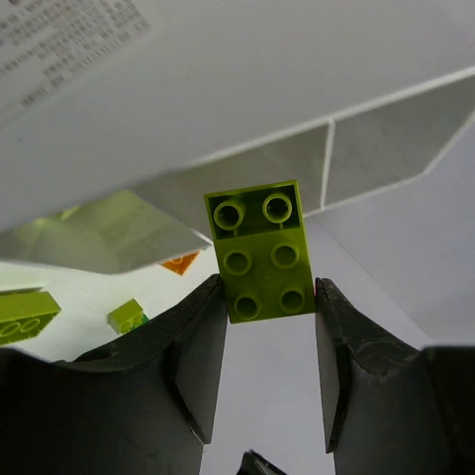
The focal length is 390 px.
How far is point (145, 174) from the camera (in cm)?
9.6
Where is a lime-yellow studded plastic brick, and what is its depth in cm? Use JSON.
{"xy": [256, 223], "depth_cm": 13.8}
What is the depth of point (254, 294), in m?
0.137
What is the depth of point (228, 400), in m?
0.796
